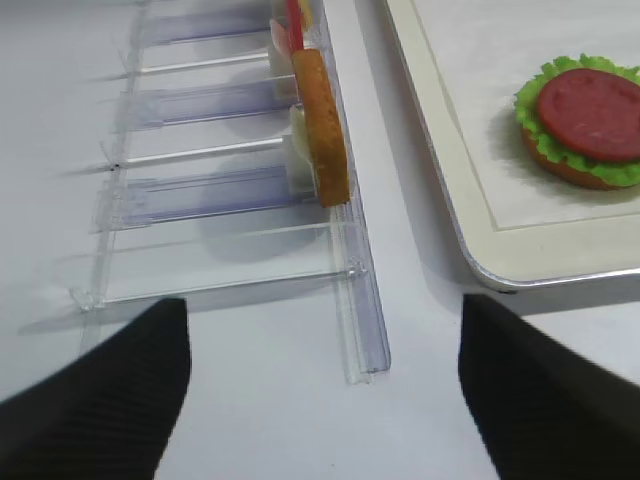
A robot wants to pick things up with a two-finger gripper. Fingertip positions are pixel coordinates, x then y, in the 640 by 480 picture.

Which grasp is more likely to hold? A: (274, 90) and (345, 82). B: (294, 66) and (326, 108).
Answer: A

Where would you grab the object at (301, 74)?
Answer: [[284, 130], [351, 116]]

